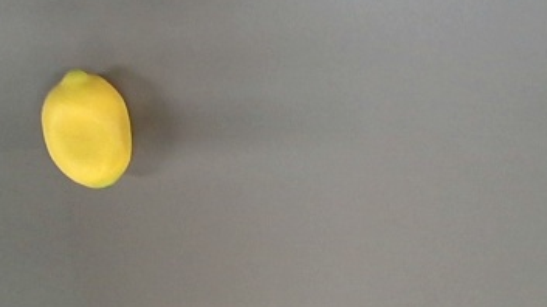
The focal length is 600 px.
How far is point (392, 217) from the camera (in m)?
0.509
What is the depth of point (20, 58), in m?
0.466
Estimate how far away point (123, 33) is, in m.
0.461
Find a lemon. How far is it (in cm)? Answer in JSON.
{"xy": [82, 117], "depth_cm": 42.7}
